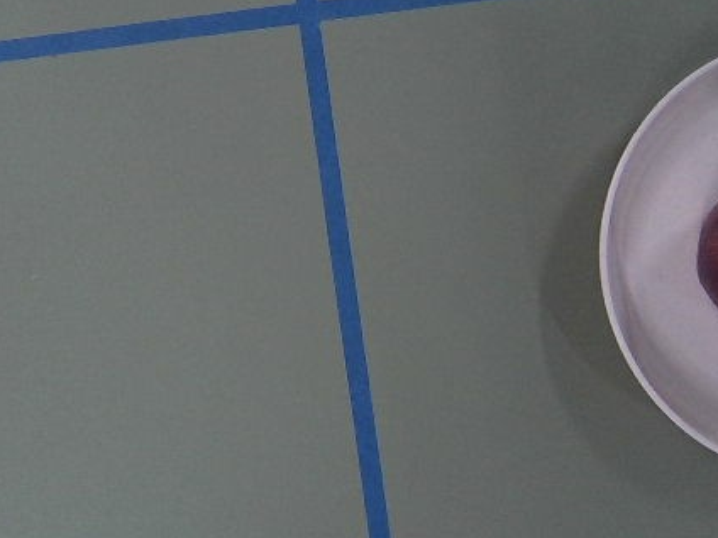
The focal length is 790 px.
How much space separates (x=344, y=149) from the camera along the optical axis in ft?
1.228

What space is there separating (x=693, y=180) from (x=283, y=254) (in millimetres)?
196

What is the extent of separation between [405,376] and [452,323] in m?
0.034

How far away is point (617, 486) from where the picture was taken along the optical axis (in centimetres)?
39.1

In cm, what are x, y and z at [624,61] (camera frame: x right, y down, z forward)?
(12.7, -10.0, 38.6)

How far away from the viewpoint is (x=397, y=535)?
0.382 metres

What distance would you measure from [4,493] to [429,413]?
20.4cm

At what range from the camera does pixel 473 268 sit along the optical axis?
1.252ft

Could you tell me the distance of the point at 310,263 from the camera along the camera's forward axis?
0.374m

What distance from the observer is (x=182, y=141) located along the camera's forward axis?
1.201 ft

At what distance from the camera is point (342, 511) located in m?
0.378

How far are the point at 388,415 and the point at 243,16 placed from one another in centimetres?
20.3

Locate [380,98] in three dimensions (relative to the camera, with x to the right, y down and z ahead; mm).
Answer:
(10, -82, 375)

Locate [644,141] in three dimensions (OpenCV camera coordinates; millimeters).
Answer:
(128, -58, 364)

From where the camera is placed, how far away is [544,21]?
15.05 inches

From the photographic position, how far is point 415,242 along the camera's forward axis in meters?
0.379

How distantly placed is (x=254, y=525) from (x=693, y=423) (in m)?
0.204

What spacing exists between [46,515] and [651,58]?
36.1 cm
